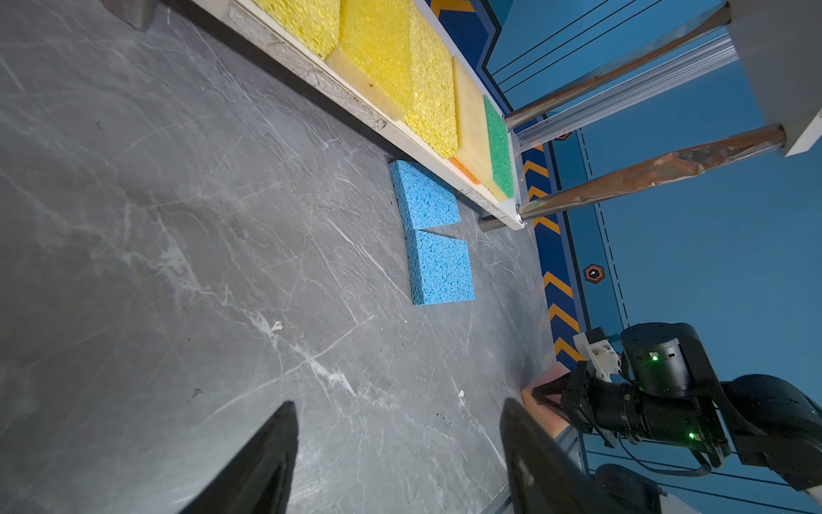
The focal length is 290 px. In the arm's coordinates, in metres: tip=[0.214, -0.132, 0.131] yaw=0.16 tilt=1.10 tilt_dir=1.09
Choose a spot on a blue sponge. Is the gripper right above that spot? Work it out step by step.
Blue sponge: at (438, 255)
Where the gripper would land: (236, 393)
Error right in the picture ≈ 0.195 m
Error up in the picture ≈ 0.124 m
Picture right, in the arm's axes = (cos(yaw), sin(yaw)) = (cos(0.16), sin(0.16)) = (0.987, 0.159)
Picture up, in the arm's axes = (-sin(yaw), cos(yaw)) = (-0.159, 0.987)
Move = error right × picture right + error up × picture up = 0.195 × (0.987, 0.159) + 0.124 × (-0.159, 0.987) = (0.173, 0.153) m
Goal = tip + move = (0.214, -0.132) + (0.173, 0.153) = (0.387, 0.021) m
Distance to move = √(0.173² + 0.153²) = 0.231 m
Lined up (within 0.02 m)? 0.231 ≥ 0.02, so no
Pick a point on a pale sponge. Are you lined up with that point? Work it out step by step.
Pale sponge: at (429, 118)
Where the gripper would land: (236, 393)
Error right in the picture ≈ 0.090 m
Error up in the picture ≈ 0.200 m
Picture right, in the arm's axes = (cos(yaw), sin(yaw)) = (cos(0.16), sin(0.16)) = (0.987, 0.159)
Picture up, in the arm's axes = (-sin(yaw), cos(yaw)) = (-0.159, 0.987)
Move = error right × picture right + error up × picture up = 0.090 × (0.987, 0.159) + 0.200 × (-0.159, 0.987) = (0.057, 0.212) m
Goal = tip + move = (0.214, -0.132) + (0.057, 0.212) = (0.271, 0.080) m
Distance to move = √(0.057² + 0.212²) = 0.220 m
Lined up (within 0.02 m)? 0.220 ≥ 0.02, so no
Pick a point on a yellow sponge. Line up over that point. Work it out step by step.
Yellow sponge: at (369, 59)
Where the gripper would land: (236, 393)
Error right in the picture ≈ 0.014 m
Error up in the picture ≈ 0.190 m
Picture right, in the arm's axes = (cos(yaw), sin(yaw)) = (cos(0.16), sin(0.16)) = (0.987, 0.159)
Picture up, in the arm's axes = (-sin(yaw), cos(yaw)) = (-0.159, 0.987)
Move = error right × picture right + error up × picture up = 0.014 × (0.987, 0.159) + 0.190 × (-0.159, 0.987) = (-0.016, 0.190) m
Goal = tip + move = (0.214, -0.132) + (-0.016, 0.190) = (0.198, 0.058) m
Distance to move = √((-0.016)² + 0.190²) = 0.191 m
Lined up before the move (within 0.02 m)? 0.191 ≥ 0.02, so no
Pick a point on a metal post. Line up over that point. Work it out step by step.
Metal post: at (680, 165)
Where the gripper would land: (236, 393)
Error right in the picture ≈ 0.355 m
Error up in the picture ≈ 0.216 m
Picture right, in the arm's axes = (cos(yaw), sin(yaw)) = (cos(0.16), sin(0.16)) = (0.987, 0.159)
Picture up, in the arm's axes = (-sin(yaw), cos(yaw)) = (-0.159, 0.987)
Move = error right × picture right + error up × picture up = 0.355 × (0.987, 0.159) + 0.216 × (-0.159, 0.987) = (0.316, 0.270) m
Goal = tip + move = (0.214, -0.132) + (0.316, 0.270) = (0.530, 0.138) m
Distance to move = √(0.316² + 0.270²) = 0.416 m
Lined up before the move (within 0.02 m)? 0.416 ≥ 0.02, so no
